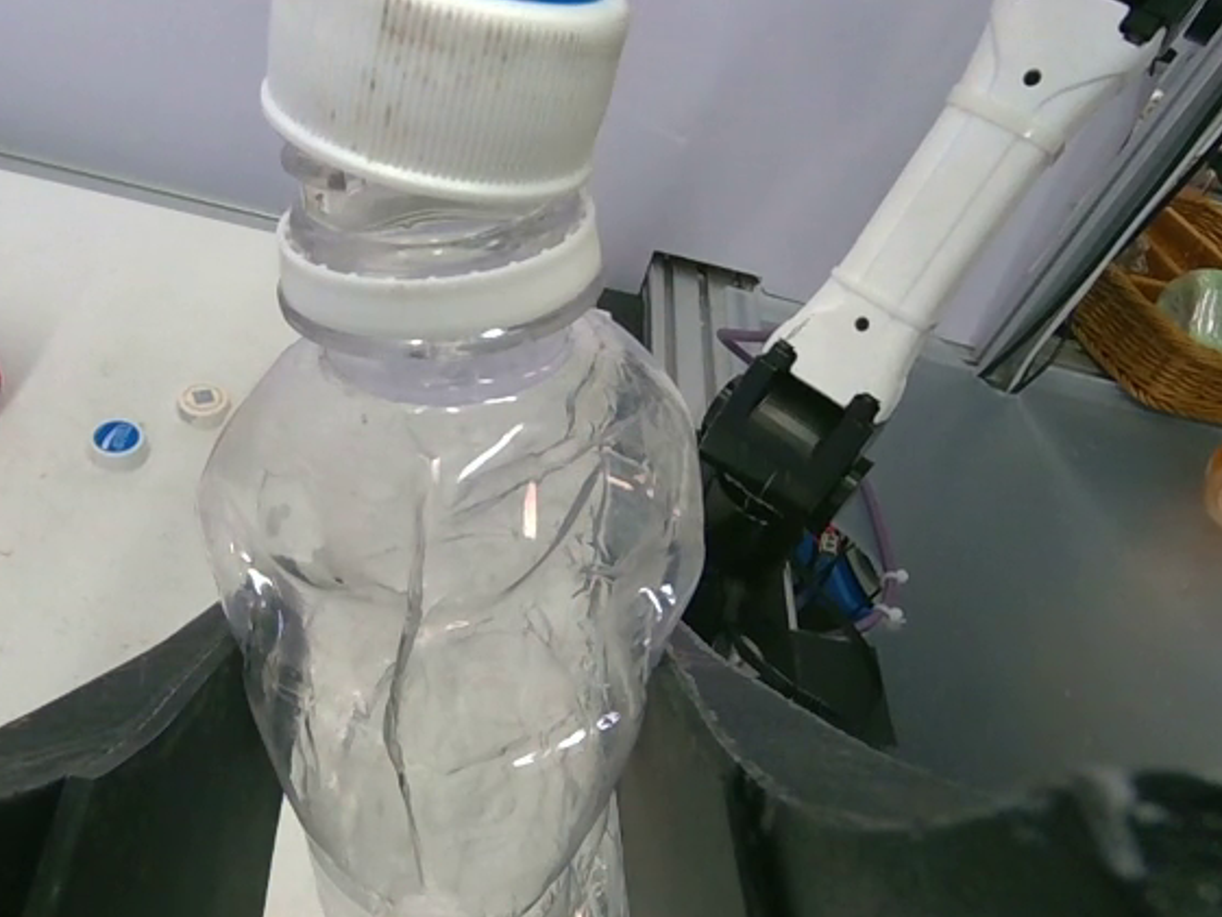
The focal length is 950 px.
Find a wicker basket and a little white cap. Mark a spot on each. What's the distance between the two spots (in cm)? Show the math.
Wicker basket: pixel (1192, 382), depth ≈ 75.3 cm
Little white cap: pixel (441, 55), depth ≈ 6.8 cm
Gap across the image ≈ 57.7 cm
Depth gap = 75.3 - 6.8 = 68.5 cm
Straight-line distance = √(gap across the image² + depth gap²) = √(57.7² + 68.5²) = 89.6 cm
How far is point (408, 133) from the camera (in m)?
0.07
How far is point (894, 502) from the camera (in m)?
0.65
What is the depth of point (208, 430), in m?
0.57
